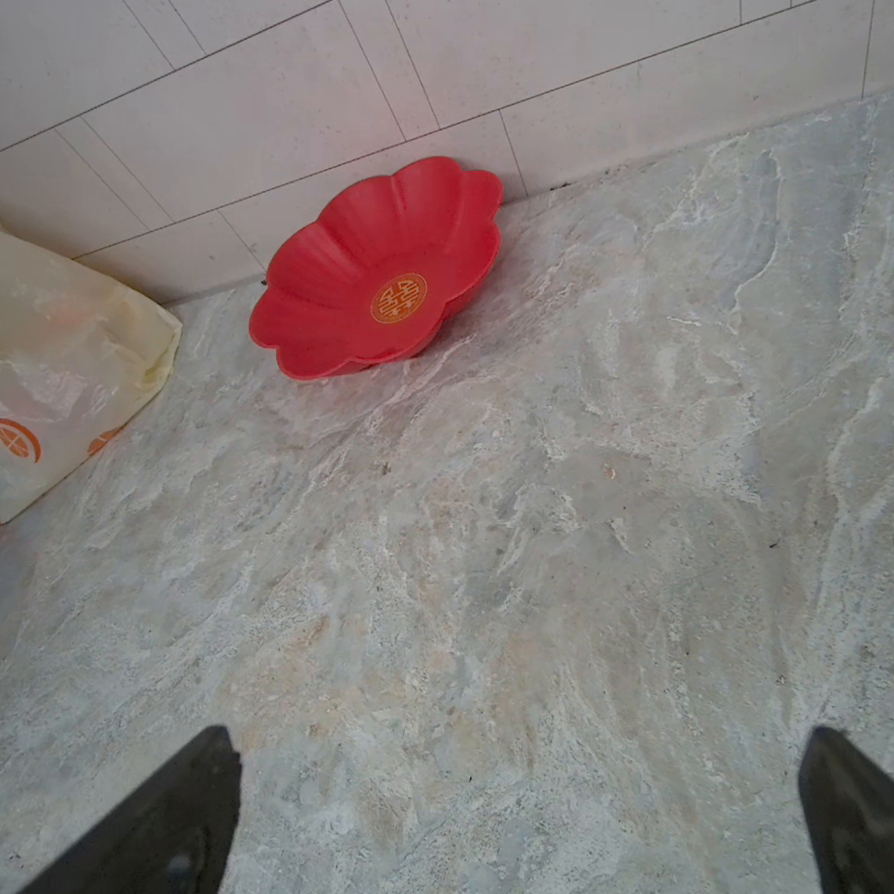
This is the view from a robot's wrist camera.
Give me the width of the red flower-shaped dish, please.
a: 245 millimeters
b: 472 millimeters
a
